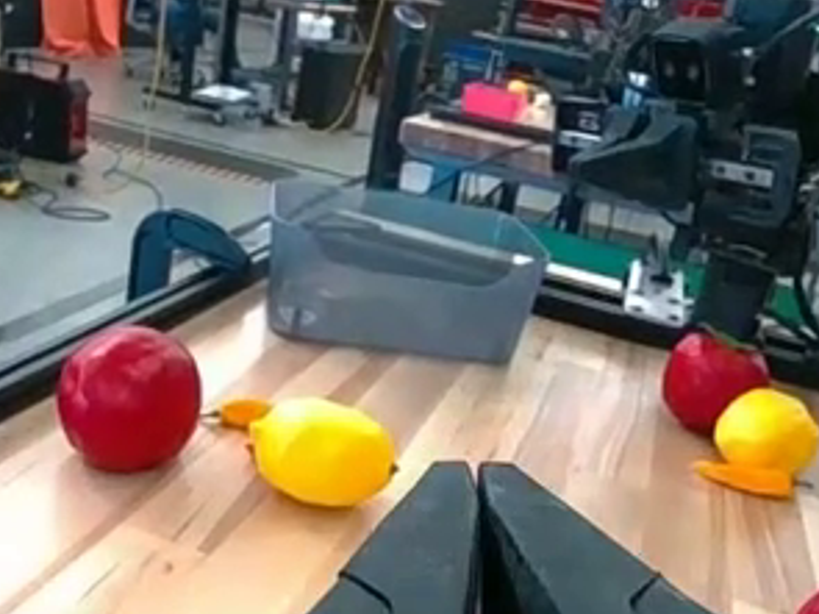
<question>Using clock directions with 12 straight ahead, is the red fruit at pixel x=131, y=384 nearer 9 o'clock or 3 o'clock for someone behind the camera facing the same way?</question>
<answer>9 o'clock</answer>
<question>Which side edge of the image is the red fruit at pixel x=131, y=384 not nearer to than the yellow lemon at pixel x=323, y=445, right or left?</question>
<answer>right</answer>
